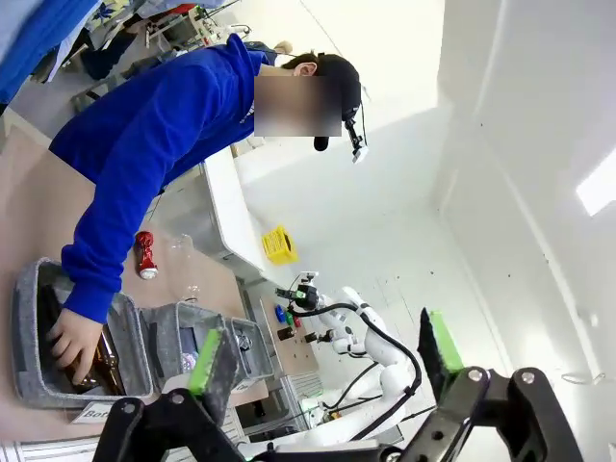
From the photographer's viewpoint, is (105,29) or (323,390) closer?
(105,29)

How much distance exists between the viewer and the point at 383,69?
137.63 inches

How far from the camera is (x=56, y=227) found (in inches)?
23.38

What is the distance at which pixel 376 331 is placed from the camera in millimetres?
1242

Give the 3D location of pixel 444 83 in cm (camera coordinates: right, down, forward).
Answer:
(105.8, -119.2, 240.5)

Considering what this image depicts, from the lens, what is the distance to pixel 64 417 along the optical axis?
16.69 inches

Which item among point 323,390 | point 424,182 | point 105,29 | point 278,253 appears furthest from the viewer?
point 424,182

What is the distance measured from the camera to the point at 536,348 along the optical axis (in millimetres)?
2555

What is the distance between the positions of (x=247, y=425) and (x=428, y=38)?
4.065 m

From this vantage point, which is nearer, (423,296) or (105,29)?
(105,29)

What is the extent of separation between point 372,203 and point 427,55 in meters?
1.813

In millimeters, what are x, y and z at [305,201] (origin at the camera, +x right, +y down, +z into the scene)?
(-27, -328, 3302)

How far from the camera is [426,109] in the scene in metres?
2.434

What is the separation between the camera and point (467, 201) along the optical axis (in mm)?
3090

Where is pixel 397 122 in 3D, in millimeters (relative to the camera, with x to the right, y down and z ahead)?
(677, -868, 2519)

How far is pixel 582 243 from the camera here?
1567mm

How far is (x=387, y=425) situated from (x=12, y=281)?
44.73 inches

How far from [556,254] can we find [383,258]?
2.307m

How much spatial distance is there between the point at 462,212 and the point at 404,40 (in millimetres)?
1946

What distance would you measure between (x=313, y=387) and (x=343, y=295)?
1780mm

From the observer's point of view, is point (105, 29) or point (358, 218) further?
point (358, 218)

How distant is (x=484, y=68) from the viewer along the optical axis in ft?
5.973

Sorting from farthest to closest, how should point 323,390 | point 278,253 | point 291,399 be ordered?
point 323,390 → point 278,253 → point 291,399
